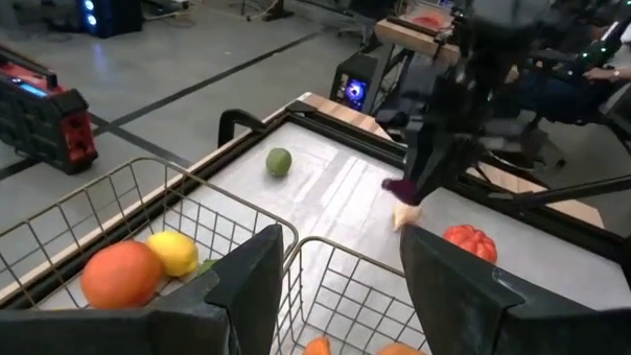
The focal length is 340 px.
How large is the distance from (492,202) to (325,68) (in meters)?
3.055

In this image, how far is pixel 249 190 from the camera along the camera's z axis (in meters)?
0.581

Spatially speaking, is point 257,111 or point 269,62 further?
point 269,62

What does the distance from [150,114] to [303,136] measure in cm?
183.4

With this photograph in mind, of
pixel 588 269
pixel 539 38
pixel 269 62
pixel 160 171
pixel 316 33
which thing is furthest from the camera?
pixel 316 33

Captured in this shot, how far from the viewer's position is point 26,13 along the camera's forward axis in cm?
275.3

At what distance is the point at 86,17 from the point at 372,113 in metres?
2.617

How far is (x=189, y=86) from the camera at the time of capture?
2.632 m

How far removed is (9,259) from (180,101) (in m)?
1.460

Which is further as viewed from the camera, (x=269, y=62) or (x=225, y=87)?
(x=269, y=62)

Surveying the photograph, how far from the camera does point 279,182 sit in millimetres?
616

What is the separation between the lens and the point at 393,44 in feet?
6.619

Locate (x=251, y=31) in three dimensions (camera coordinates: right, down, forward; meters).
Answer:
(-0.733, -1.659, 3.861)

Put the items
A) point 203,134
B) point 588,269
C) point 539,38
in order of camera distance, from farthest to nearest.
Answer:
point 203,134 > point 588,269 > point 539,38

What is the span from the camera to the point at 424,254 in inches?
3.41

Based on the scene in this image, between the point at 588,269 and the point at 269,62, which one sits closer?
the point at 588,269

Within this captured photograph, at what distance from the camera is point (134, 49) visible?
2.911 m

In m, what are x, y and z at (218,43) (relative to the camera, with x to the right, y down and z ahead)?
(-0.978, -1.357, 3.421)

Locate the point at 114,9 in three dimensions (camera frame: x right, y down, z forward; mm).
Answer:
(-1744, -1453, 2909)

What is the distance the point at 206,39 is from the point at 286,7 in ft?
6.065

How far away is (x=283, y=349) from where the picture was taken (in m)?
0.383

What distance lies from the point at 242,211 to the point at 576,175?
123.39 inches

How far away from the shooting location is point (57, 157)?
1.597m
